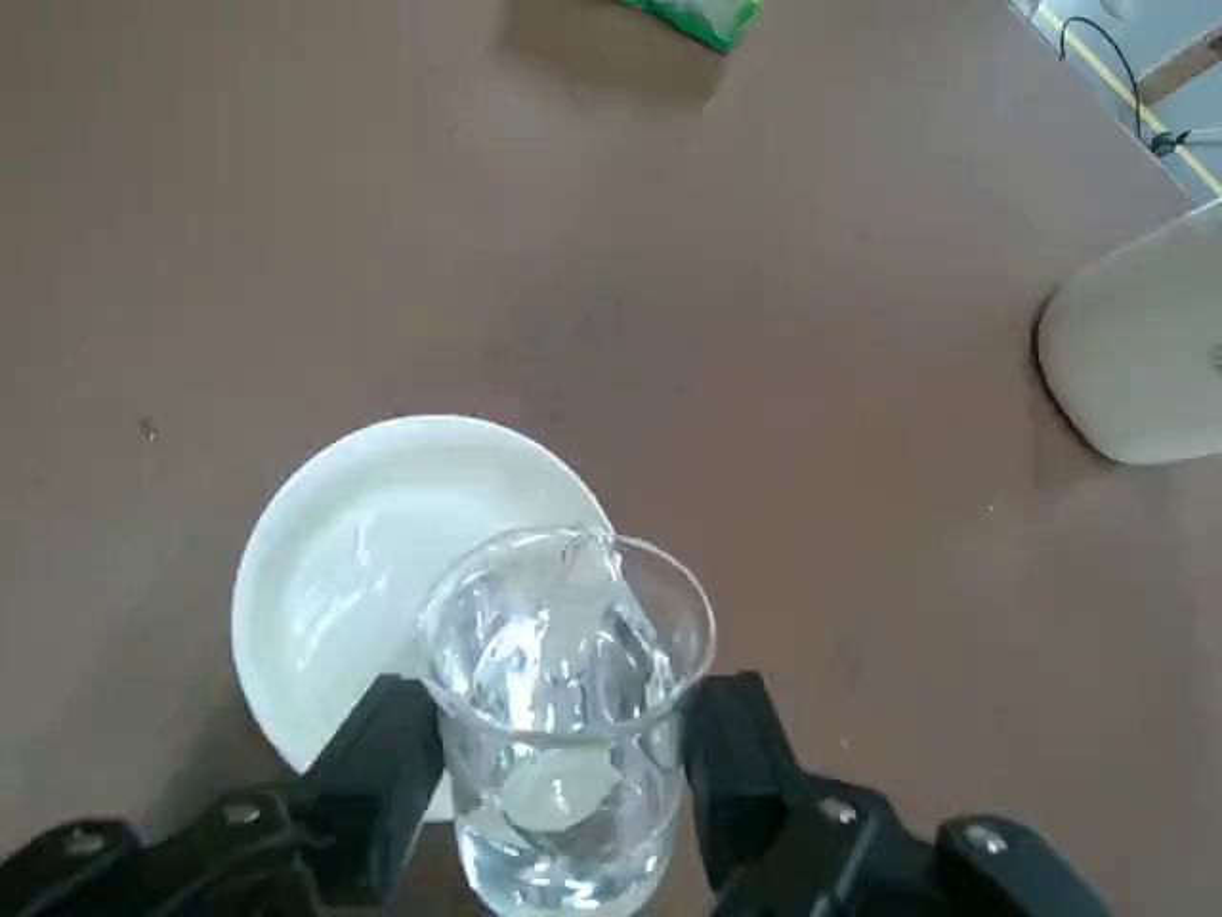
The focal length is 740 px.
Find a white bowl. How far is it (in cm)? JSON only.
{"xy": [350, 545], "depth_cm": 25.2}
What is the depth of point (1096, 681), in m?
0.413
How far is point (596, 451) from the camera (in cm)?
31.1
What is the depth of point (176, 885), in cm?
8.5
